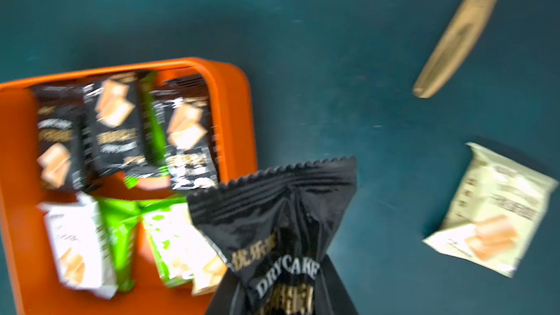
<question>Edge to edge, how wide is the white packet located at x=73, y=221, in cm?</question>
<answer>I'd estimate 5.0 cm.</answer>
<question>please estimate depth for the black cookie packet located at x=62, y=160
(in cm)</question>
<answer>Looks like 22.0 cm.</answer>
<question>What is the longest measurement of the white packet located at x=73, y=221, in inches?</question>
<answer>Roughly 3.0 in at its longest.</answer>
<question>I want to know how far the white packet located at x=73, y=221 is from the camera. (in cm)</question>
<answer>About 22.4 cm from the camera.</answer>
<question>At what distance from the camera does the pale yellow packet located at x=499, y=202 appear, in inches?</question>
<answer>That's 7.2 in.</answer>
